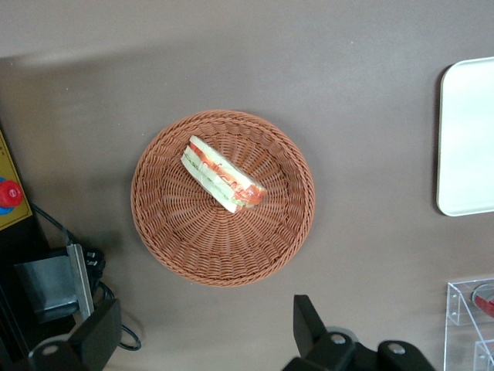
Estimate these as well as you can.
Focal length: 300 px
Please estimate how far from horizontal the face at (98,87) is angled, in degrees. 0
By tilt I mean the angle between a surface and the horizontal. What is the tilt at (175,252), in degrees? 56
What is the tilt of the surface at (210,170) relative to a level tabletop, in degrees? 45
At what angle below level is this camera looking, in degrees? 77
